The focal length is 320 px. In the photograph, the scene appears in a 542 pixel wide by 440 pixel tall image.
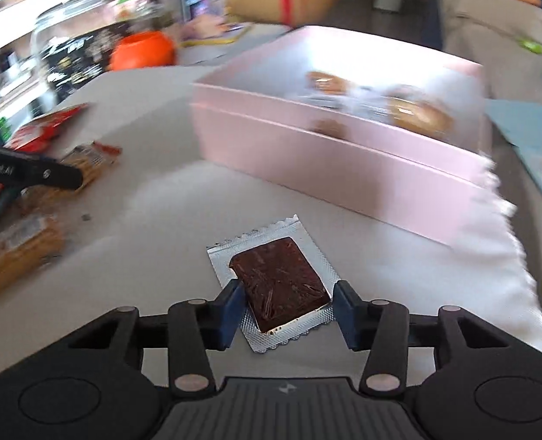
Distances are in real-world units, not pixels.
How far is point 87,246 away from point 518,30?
1.698 meters

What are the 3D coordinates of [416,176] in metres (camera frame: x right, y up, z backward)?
(0.081, 0.024, -0.167)

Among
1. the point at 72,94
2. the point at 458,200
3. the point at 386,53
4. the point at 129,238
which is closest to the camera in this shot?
the point at 458,200

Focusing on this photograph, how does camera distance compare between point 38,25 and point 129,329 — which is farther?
point 38,25

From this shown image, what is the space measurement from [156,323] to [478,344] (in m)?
0.091

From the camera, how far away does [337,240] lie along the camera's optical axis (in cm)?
19.2

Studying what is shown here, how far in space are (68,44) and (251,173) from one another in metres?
0.688

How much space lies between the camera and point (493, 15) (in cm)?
98.6

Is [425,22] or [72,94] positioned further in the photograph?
[425,22]

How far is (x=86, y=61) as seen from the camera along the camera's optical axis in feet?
2.034

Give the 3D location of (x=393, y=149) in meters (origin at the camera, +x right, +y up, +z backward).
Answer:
(0.067, 0.039, -0.166)

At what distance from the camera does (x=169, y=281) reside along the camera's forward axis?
178 millimetres

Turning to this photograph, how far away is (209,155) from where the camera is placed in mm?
250

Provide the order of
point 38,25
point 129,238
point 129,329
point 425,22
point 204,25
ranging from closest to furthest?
point 129,329 → point 129,238 → point 38,25 → point 204,25 → point 425,22

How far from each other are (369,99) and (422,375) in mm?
264

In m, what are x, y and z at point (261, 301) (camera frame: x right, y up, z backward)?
(-0.005, -0.042, -0.162)

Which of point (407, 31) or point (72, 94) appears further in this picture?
point (407, 31)

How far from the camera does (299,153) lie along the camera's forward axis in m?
0.201

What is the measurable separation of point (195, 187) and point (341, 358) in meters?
0.155

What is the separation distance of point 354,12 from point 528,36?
2.481 m

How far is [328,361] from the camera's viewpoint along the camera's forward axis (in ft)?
0.466

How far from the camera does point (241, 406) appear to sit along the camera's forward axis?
0.162 feet

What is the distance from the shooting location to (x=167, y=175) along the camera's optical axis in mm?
245
